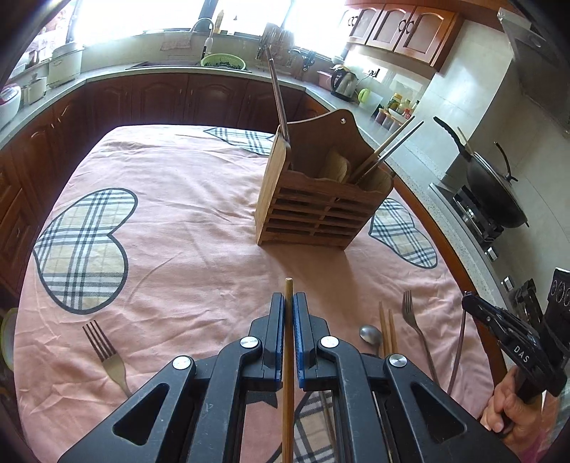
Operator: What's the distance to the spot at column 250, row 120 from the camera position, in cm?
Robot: 133.3
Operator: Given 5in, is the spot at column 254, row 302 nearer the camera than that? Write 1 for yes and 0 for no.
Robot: 0
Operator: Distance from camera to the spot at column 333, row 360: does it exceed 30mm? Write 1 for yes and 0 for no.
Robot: 1
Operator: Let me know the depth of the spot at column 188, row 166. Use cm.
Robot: 37.8
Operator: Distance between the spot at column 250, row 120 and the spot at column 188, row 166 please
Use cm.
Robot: 115.9
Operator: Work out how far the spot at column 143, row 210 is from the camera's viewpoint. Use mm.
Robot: 284
